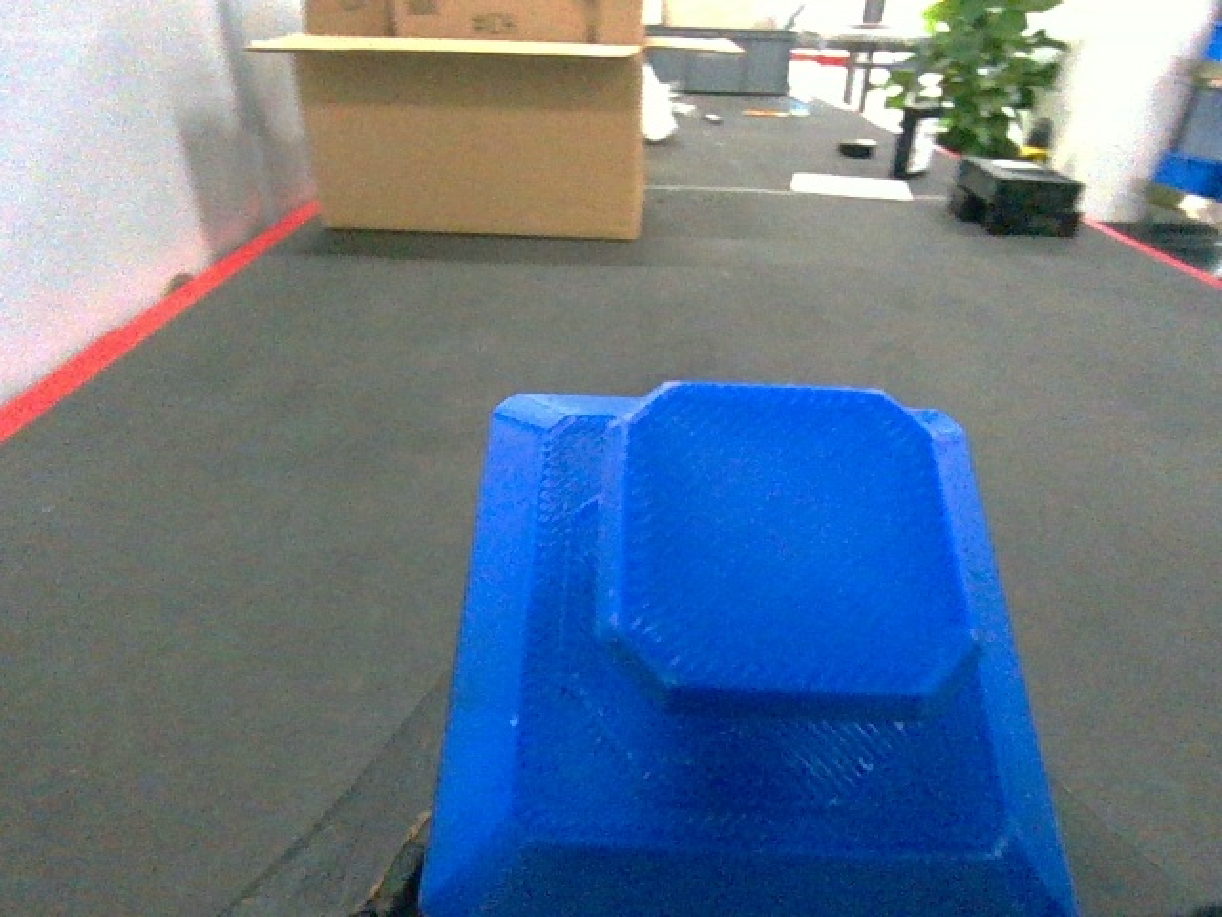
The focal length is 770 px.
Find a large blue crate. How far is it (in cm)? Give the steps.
Pixel: (701, 524)
Endpoints: (459, 650), (1014, 650)
Apparent span = 1014 - 459 = 555 px
Real span ~ 4.8 cm
Depth = focal length * real span / apparent span = 770 * 4.8 / 555 = 6.7 cm
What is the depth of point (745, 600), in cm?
6.3
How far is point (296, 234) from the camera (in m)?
1.105
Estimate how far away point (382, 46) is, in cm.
91.4
